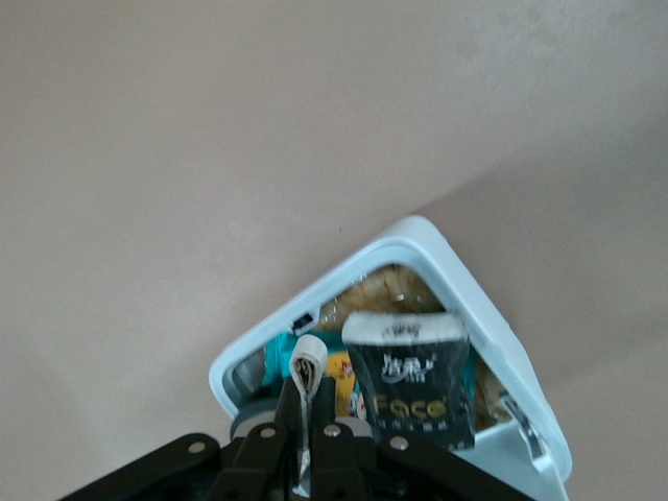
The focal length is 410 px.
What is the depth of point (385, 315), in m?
0.178
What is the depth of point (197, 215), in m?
0.346
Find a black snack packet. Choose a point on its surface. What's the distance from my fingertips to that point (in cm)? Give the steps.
Where the fingertips would meet: pixel (310, 399), depth ≈ 16.4 cm
Black snack packet: pixel (407, 357), depth ≈ 16.2 cm
Ahead = object depth − fingertip depth = 16.2 − 16.4 = -0.2 cm
Right of the fingertips ≈ 3.9 cm
Down from the fingertips ≈ -1.7 cm
Distance = √(ahead² + right² + down²) = √((-0.2)² + 3.9² + (-1.7)²) = 4.3 cm
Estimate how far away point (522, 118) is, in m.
0.265
